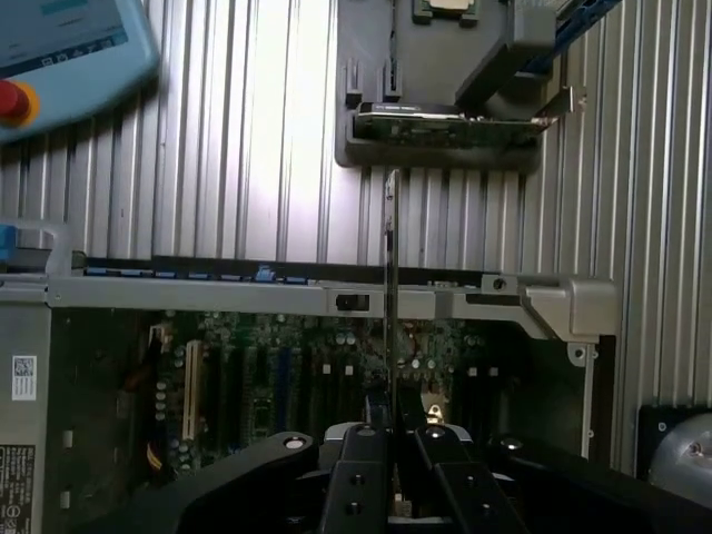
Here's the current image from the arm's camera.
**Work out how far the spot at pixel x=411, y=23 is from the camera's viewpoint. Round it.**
Estimated at 17 inches.

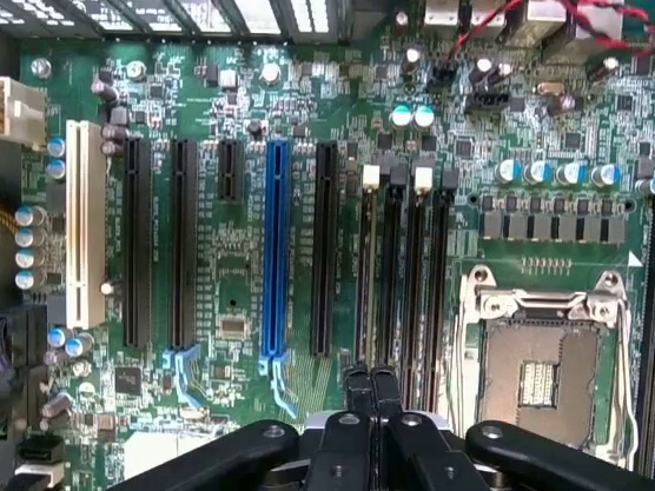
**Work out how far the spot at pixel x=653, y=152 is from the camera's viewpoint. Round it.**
Estimated at 8 inches.

